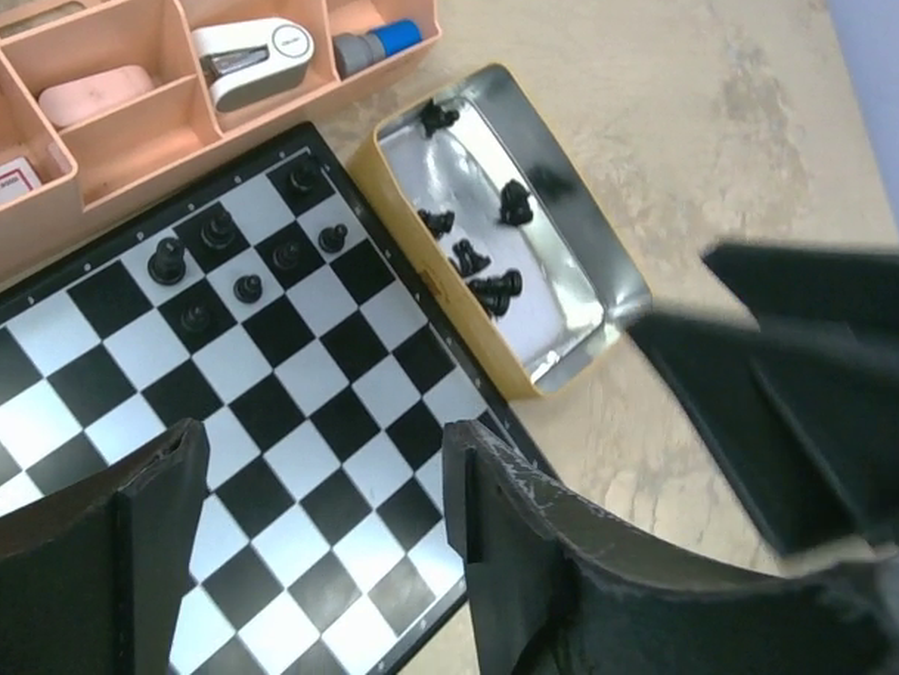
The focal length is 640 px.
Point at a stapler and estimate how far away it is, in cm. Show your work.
Position in the image: (254, 53)
Opposite edges: (246, 20), (270, 95)
Span in the image = sqrt((270 - 246)^2 + (95 - 20)^2) = 79 px
True span ≈ 4.0 cm
Distance = focal length * true span / span in the image = 640 * 4.0 / 79 = 32.4 cm
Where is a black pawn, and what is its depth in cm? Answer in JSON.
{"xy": [167, 268], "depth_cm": 31.4}
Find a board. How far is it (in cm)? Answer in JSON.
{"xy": [324, 372], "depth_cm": 35.7}
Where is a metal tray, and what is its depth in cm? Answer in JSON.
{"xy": [585, 297], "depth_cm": 44.5}
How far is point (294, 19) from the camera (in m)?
0.36
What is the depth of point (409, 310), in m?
0.38
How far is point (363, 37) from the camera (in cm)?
39.1
